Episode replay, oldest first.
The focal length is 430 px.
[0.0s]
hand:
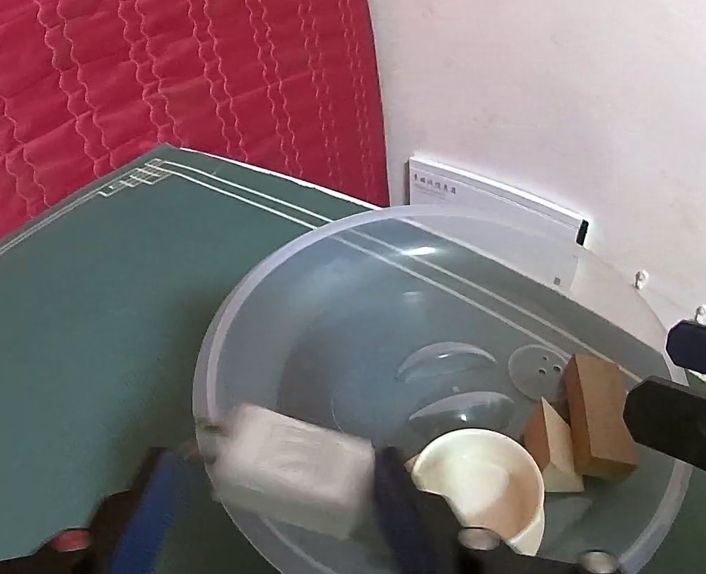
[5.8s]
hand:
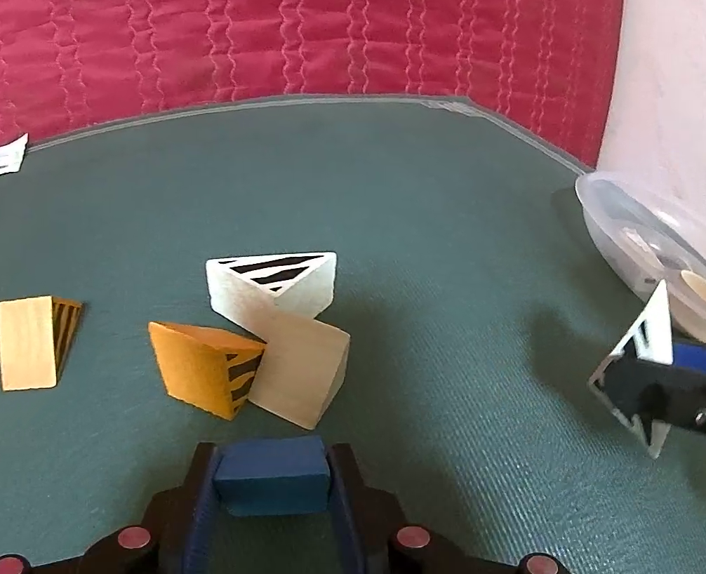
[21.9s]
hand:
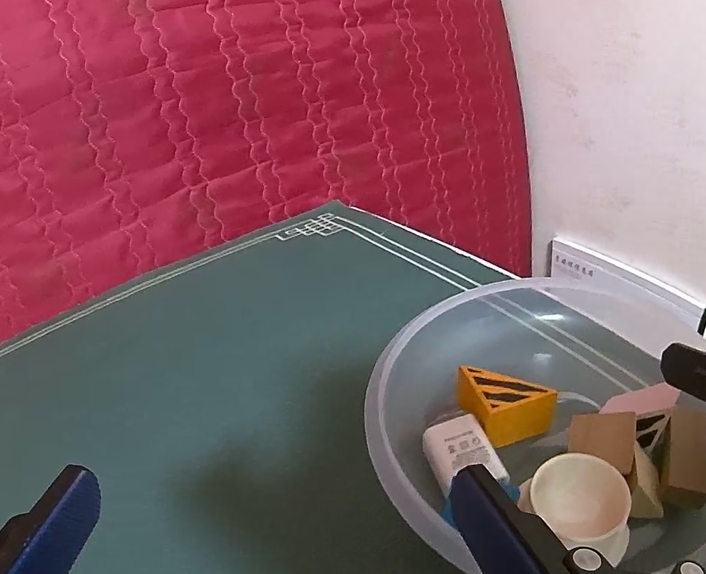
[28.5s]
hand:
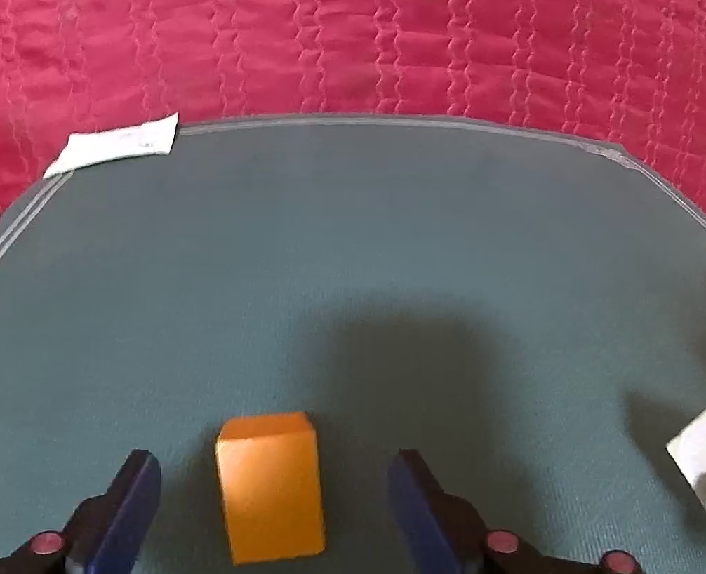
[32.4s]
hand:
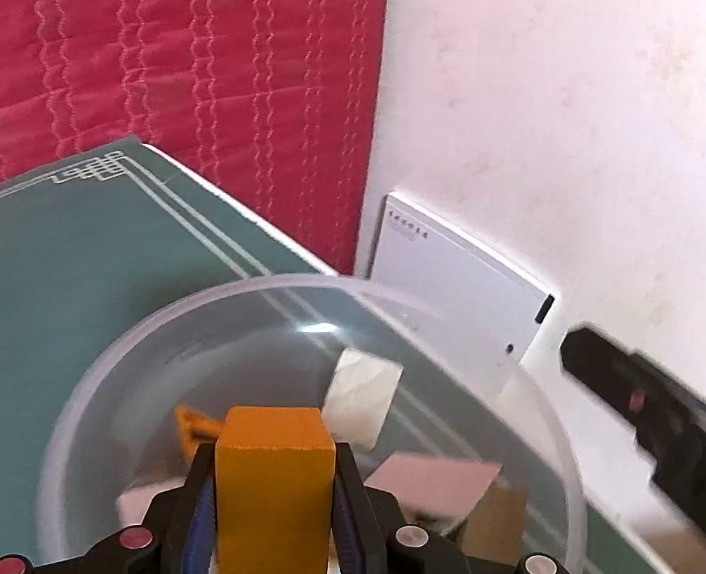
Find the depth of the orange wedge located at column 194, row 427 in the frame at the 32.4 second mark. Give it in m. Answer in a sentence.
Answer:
The camera is separated from the orange wedge located at column 194, row 427 in the frame at the 32.4 second mark by 0.153 meters.
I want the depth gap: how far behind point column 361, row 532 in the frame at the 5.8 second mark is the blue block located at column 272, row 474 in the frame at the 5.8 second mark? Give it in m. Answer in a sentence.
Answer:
Subtracting the depth of point column 361, row 532 in the frame at the 5.8 second mark from that of the blue block located at column 272, row 474 in the frame at the 5.8 second mark gives 0.021 meters.
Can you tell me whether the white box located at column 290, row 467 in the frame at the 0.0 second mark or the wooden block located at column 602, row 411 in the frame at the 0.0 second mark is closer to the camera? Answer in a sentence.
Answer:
Looking at the white box located at column 290, row 467 in the frame at the 0.0 second mark and the wooden block located at column 602, row 411 in the frame at the 0.0 second mark, the camera sits closer to the white box.
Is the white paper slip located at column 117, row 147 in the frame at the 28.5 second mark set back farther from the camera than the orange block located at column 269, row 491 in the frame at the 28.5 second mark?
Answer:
Yes
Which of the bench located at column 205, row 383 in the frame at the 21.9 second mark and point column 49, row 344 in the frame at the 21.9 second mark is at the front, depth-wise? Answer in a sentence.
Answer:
Looking at the bench located at column 205, row 383 in the frame at the 21.9 second mark and point column 49, row 344 in the frame at the 21.9 second mark, the camera sits closer to the bench located at column 205, row 383 in the frame at the 21.9 second mark.
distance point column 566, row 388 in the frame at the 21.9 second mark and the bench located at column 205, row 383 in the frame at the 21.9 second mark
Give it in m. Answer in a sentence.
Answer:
The real-world distance between point column 566, row 388 in the frame at the 21.9 second mark and the bench located at column 205, row 383 in the frame at the 21.9 second mark is approximately 0.250 meters.
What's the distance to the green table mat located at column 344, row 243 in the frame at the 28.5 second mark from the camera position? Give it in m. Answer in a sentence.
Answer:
The range from the camera to the green table mat located at column 344, row 243 in the frame at the 28.5 second mark is 0.260 meters.
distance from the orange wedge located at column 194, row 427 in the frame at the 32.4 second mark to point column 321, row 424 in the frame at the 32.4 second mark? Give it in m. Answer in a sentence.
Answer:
The vector from the orange wedge located at column 194, row 427 in the frame at the 32.4 second mark to point column 321, row 424 in the frame at the 32.4 second mark has a length of 0.068 meters.
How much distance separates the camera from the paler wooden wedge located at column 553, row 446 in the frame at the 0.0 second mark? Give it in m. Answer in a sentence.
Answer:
The paler wooden wedge located at column 553, row 446 in the frame at the 0.0 second mark is at a depth of 0.146 meters.
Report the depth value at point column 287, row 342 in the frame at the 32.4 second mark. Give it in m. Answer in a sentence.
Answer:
The camera is separated from point column 287, row 342 in the frame at the 32.4 second mark by 0.228 meters.
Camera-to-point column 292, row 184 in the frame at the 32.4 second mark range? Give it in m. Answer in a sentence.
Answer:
In camera coordinates, point column 292, row 184 in the frame at the 32.4 second mark has a depth of 0.751 meters.
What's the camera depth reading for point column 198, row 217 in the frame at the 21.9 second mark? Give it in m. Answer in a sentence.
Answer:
From where the picture was taken, point column 198, row 217 in the frame at the 21.9 second mark is about 0.556 meters away.
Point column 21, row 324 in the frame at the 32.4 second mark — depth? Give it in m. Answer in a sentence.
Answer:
Point column 21, row 324 in the frame at the 32.4 second mark is at a depth of 0.211 meters.
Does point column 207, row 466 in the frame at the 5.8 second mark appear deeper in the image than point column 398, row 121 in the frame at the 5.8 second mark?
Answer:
No
